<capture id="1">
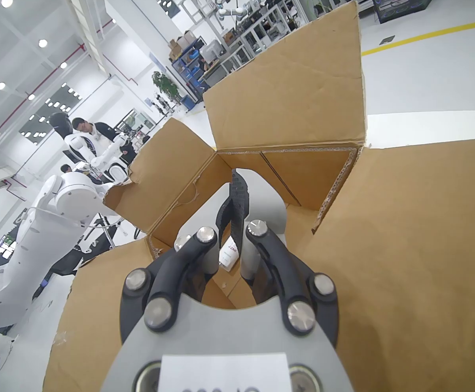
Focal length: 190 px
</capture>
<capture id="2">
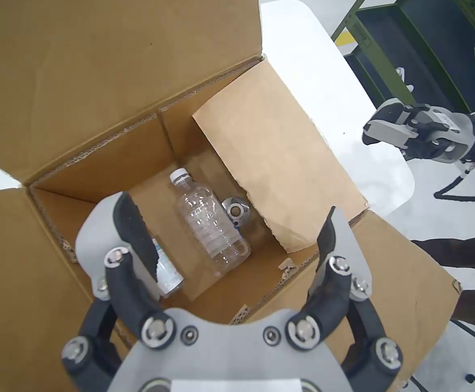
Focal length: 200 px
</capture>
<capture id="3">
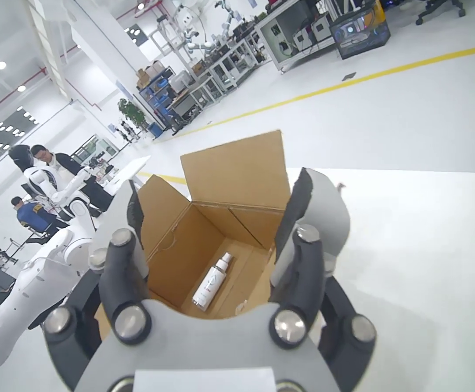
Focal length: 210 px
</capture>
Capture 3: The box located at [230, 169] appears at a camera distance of 0.37 m.
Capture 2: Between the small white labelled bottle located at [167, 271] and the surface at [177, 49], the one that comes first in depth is the surface at [177, 49].
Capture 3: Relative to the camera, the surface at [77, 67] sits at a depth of 5.89 m.
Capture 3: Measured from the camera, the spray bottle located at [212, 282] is 0.49 m away.
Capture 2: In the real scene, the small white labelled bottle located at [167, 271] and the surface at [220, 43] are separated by 0.33 m, point to point.
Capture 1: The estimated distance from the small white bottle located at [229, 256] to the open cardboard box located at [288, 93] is 0.31 m.
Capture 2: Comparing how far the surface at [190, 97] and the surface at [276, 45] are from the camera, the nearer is the surface at [190, 97].
